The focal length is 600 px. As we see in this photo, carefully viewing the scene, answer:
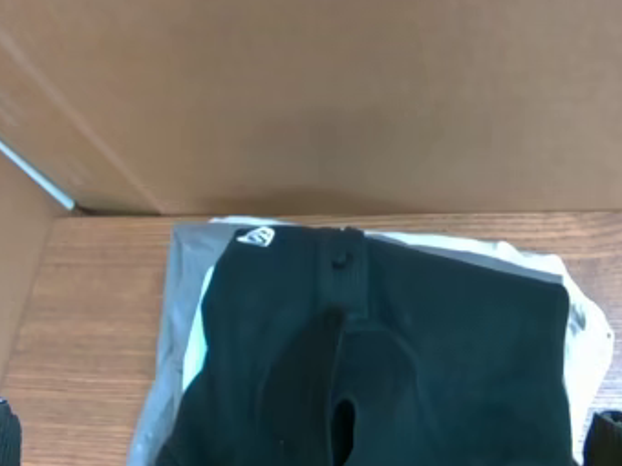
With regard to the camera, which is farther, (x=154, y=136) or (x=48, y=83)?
(x=154, y=136)

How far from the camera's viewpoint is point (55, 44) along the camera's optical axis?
35.9cm

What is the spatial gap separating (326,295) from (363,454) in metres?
0.093

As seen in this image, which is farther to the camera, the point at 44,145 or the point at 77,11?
the point at 44,145

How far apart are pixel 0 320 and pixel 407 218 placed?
14.89 inches

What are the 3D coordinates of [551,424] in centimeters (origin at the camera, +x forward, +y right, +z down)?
(31.3, 12.6, 10.1)

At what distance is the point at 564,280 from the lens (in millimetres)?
475

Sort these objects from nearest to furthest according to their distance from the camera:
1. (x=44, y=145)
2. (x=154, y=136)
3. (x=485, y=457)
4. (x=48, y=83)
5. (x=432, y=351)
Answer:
(x=485, y=457), (x=432, y=351), (x=48, y=83), (x=154, y=136), (x=44, y=145)

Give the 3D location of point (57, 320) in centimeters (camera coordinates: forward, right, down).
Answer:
(55.4, -23.7, 8.2)

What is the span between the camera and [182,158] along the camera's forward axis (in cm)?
47.3

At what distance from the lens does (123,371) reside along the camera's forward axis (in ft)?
1.699

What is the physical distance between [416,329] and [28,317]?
1.320 feet

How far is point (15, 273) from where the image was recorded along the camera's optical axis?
548 millimetres

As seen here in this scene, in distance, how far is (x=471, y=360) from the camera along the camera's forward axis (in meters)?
0.321

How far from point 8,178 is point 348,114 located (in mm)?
322

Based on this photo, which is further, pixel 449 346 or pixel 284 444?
pixel 449 346

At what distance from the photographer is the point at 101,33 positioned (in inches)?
13.59

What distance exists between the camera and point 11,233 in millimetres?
537

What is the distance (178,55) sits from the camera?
1.169 ft

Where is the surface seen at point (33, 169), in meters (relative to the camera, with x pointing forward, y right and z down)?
(0.538, -0.254, -0.059)

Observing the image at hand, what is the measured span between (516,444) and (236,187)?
0.306m

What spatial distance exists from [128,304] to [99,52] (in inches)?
10.32

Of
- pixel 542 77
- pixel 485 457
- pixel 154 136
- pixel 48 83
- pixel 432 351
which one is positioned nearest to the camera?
pixel 485 457
